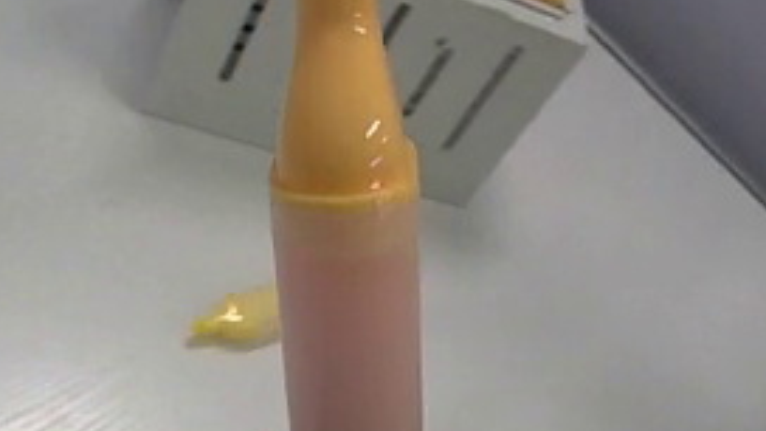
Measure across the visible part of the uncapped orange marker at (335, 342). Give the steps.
Actual size ≈ 1.4 cm
Edge pixels: (283, 344), (421, 340)
Size in pixels = √((421 - 283)² + (344 - 340)²) = 138 px
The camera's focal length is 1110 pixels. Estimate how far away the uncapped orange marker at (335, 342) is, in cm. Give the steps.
Depth = focal length · actual size / size in pixels = 1110 · 1.4 / 138 = 11.3 cm
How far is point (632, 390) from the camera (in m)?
0.611
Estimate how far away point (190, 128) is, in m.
0.562
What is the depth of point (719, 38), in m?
0.819
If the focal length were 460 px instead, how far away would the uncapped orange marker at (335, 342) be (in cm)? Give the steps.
Depth = focal length · actual size / size in pixels = 460 · 1.4 / 138 = 4.7 cm
